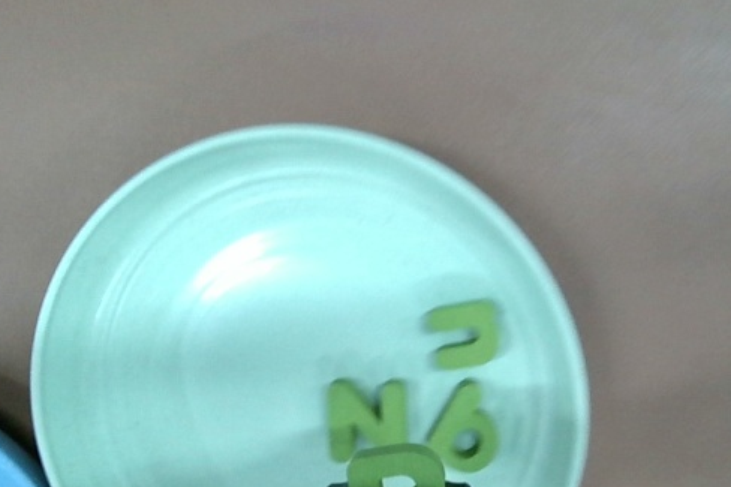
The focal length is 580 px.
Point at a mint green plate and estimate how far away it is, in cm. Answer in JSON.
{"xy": [271, 262], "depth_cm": 21.9}
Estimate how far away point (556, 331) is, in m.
0.20
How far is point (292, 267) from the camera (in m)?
0.22
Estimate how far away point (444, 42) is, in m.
0.21
